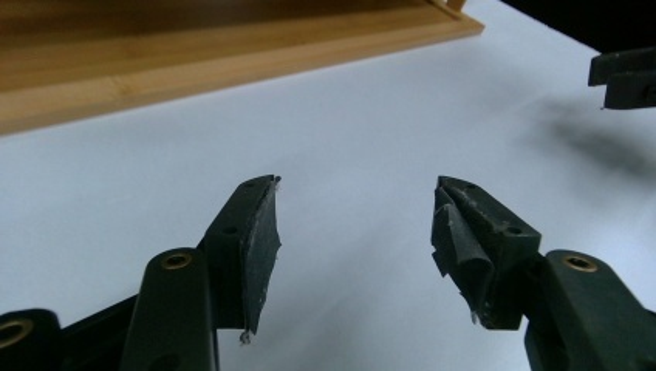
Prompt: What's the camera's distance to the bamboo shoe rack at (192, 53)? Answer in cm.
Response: roughly 23.1 cm

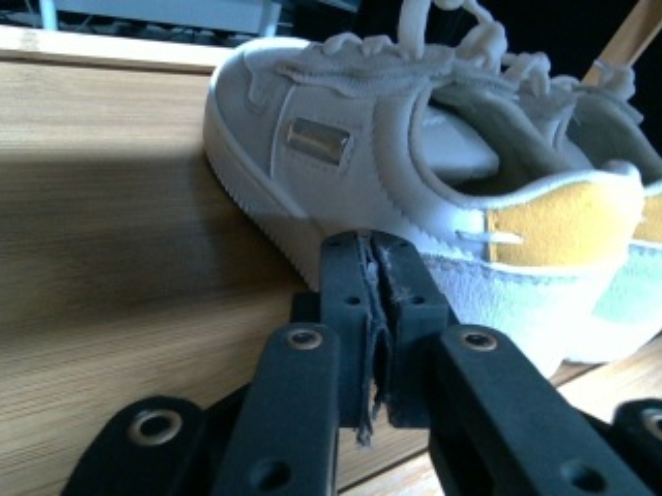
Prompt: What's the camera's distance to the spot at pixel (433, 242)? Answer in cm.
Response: roughly 9.7 cm

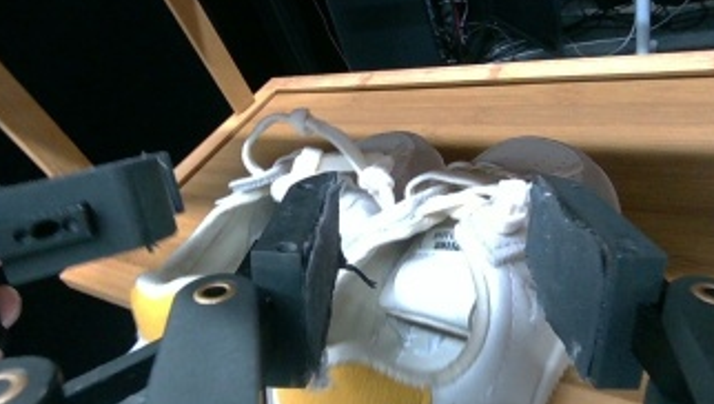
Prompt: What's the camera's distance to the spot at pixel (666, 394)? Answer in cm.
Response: roughly 6.2 cm

